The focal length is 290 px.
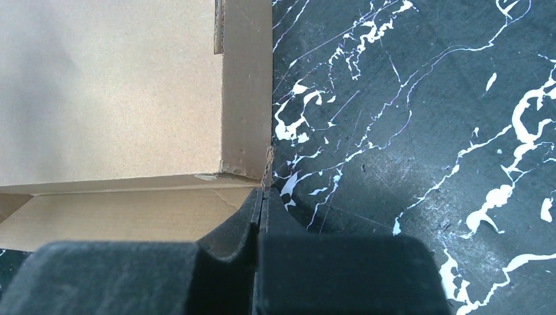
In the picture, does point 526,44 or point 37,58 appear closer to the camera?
point 526,44

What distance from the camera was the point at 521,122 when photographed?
143 mm

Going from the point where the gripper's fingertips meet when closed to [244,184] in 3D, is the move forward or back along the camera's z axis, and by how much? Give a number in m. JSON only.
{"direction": "forward", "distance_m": 0.033}

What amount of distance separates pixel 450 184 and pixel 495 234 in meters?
0.03

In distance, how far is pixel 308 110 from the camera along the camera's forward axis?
187mm

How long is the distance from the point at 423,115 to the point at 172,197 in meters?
0.17

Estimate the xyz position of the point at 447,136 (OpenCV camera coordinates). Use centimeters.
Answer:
(9.3, -1.3, 15.5)

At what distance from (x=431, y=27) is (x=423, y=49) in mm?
14

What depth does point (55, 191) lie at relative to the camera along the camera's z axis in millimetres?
224

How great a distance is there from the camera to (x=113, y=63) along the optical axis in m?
0.17

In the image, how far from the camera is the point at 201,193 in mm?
195

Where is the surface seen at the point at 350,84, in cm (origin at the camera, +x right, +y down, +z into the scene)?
(4.5, -4.8, 17.9)

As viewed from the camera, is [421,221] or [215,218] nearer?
[421,221]

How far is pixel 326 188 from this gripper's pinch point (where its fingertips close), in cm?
4.6

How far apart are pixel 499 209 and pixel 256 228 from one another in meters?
0.13

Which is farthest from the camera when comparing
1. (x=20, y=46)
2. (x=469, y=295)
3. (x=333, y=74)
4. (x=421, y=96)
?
(x=20, y=46)

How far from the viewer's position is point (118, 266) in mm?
31

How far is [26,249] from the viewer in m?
0.24

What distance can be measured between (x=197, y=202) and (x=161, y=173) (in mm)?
53

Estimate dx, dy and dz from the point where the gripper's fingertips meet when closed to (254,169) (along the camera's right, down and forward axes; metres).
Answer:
(-0.006, -0.012, 0.016)

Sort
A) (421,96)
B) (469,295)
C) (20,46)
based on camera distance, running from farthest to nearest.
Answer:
1. (20,46)
2. (421,96)
3. (469,295)

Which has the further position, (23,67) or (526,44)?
(23,67)

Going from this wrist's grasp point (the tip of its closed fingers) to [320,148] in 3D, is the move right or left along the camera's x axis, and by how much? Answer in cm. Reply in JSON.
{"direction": "right", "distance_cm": 3.4}

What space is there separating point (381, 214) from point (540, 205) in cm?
7.3

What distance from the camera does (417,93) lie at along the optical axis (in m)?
0.16

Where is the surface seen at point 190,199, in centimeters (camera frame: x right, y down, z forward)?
(-6.1, 2.7, 19.7)

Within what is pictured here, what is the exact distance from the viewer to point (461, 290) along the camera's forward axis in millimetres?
143
